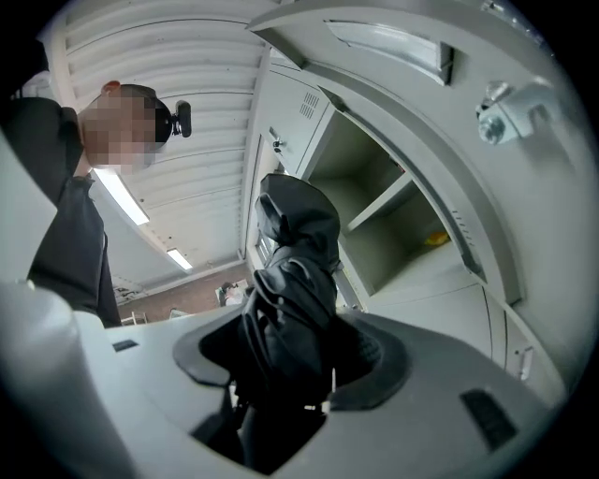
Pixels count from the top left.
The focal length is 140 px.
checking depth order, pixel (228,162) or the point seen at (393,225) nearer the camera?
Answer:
The point seen at (393,225) is closer to the camera.
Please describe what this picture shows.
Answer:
A fisheye view shows a gripper holding bunched black material near an open grey metal locker, while a person in dark clothing with a blurred face stands to the left beneath a ribbed white ceiling.
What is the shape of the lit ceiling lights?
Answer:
Long, narrow rectangles
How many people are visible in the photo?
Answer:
One person is visible.
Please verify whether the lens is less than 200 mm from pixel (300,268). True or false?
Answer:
true
